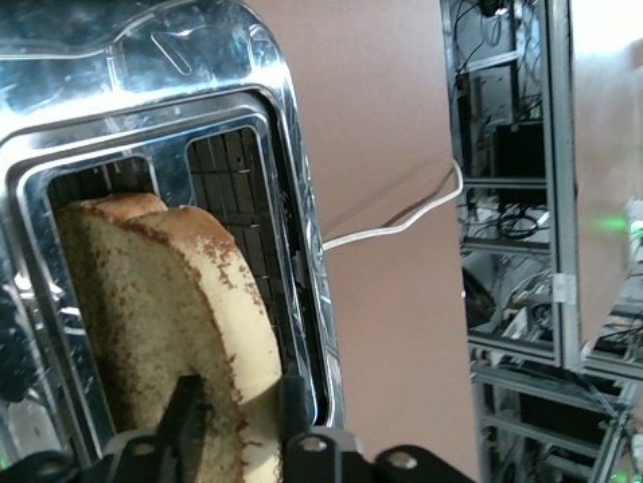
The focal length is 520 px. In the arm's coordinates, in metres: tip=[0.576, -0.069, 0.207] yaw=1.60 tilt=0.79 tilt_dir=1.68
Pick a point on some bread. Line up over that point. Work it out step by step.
Bread: pixel (178, 334)
Spot straight below the gripper: (240, 404)
Offset right in the image: about -0.017 m
Offset up in the image: about 0.025 m
Image right, in the arm's axes = (cos(yaw), sin(yaw)) = (cos(1.60), sin(1.60)) = (-0.029, 1.000)
Image up, in the arm's axes = (-sin(yaw), cos(yaw)) = (-1.000, -0.029)
Move = offset right * image right + offset up * image up = -0.017 * (-0.029, 1.000) + 0.025 * (-1.000, -0.029) = (-0.025, -0.018) m
Target = tip + move = (0.576, -0.069) + (-0.025, -0.018) = (0.551, -0.087) m
Length of the move = sqrt((-0.025)^2 + (-0.018)^2) = 0.031 m
Lined up already (within 0.02 m)? 0.031 >= 0.02, so no
